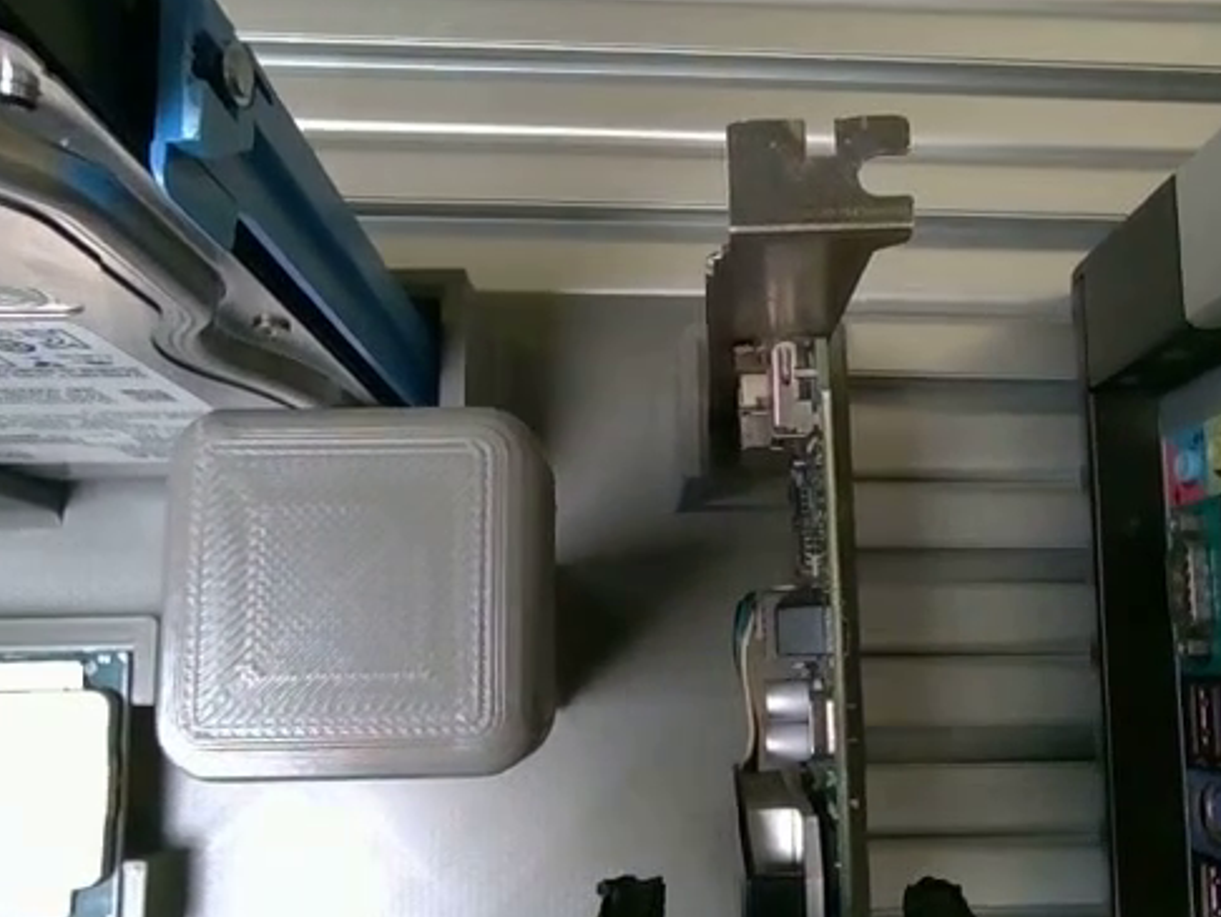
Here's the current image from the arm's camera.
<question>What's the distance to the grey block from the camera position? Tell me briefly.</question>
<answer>Estimated at 73 millimetres.</answer>
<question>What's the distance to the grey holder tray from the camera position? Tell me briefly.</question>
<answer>Estimated at 210 millimetres.</answer>
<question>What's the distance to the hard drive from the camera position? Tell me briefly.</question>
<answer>Estimated at 110 millimetres.</answer>
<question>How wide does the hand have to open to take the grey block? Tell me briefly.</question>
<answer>Something like 29 millimetres.</answer>
